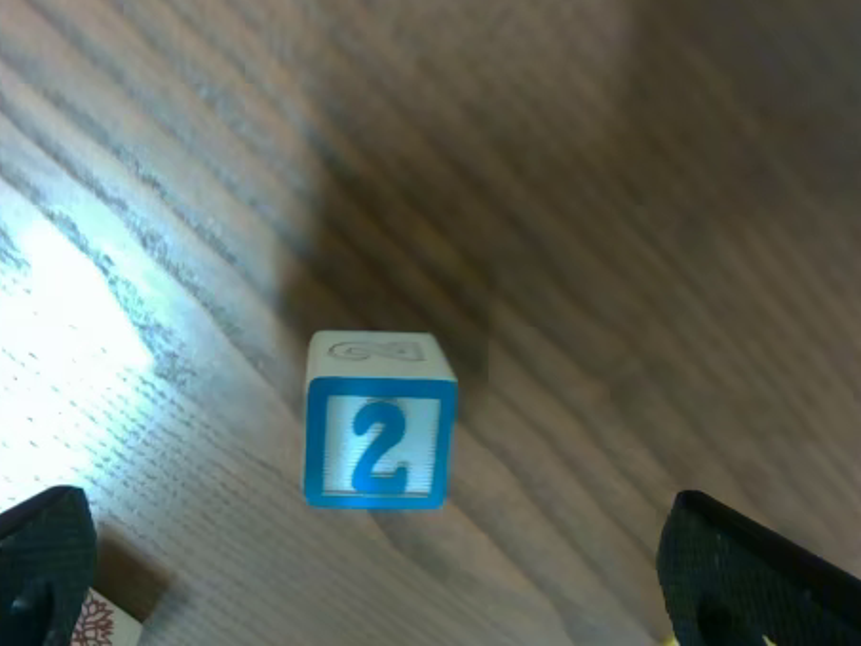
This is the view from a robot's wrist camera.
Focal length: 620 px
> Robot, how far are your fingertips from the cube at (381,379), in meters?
Estimated at 0.033 meters.
